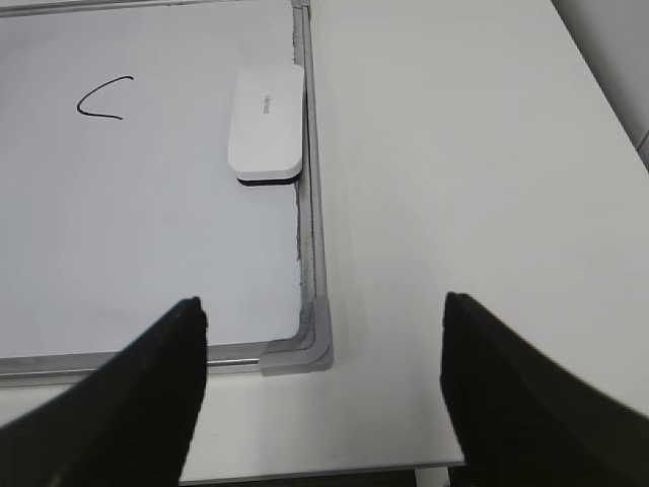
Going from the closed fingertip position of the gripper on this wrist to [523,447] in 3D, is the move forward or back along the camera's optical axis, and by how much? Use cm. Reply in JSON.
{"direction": "back", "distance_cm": 4.3}

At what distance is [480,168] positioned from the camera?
42.6cm

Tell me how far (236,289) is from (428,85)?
28.0 cm

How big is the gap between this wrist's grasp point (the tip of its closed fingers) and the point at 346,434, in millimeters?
210

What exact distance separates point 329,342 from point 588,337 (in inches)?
6.84

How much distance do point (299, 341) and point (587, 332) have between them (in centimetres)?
19.3

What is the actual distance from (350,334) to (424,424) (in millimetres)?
73

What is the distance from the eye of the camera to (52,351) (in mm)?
334

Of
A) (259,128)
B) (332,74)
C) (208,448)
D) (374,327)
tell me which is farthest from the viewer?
(332,74)

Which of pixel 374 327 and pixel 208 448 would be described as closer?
pixel 208 448

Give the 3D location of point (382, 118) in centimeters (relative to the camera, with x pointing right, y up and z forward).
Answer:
(5.3, 10.0, 46.6)

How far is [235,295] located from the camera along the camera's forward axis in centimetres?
35.6

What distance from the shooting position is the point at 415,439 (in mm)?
301

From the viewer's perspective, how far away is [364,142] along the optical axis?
44.9 cm

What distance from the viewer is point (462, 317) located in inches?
4.13

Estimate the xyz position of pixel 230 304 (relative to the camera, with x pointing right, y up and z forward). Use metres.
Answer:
(-0.068, -0.056, 0.352)

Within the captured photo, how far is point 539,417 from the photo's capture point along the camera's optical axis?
0.074 m

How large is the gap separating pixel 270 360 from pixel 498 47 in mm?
403

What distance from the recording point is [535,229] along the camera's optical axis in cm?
38.7

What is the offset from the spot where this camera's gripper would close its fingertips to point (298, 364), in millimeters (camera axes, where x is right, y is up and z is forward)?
(-17, -63, 194)

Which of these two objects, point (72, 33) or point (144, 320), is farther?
point (72, 33)

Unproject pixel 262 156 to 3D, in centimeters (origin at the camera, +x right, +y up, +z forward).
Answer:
(-5.4, 5.7, 41.4)

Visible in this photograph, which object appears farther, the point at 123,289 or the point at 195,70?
the point at 195,70

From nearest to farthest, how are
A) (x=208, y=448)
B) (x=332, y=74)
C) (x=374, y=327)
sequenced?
(x=208, y=448)
(x=374, y=327)
(x=332, y=74)

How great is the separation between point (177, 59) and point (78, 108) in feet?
0.361

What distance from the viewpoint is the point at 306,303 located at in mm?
345

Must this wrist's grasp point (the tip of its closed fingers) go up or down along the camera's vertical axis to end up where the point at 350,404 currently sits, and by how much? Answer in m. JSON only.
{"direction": "down", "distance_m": 0.087}
